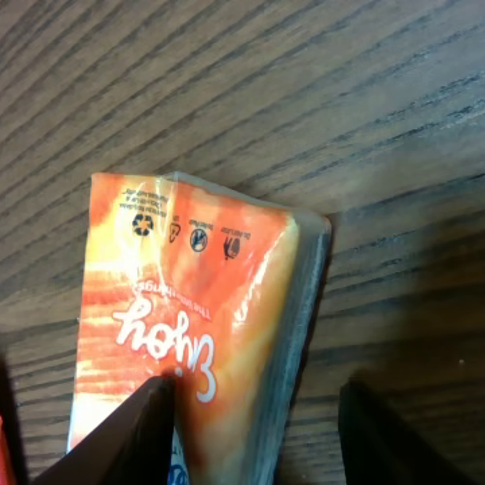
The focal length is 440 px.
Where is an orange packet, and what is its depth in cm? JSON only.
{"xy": [205, 256], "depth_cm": 8.5}
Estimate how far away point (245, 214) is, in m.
0.082
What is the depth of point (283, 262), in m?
0.080
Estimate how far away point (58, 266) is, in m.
0.137
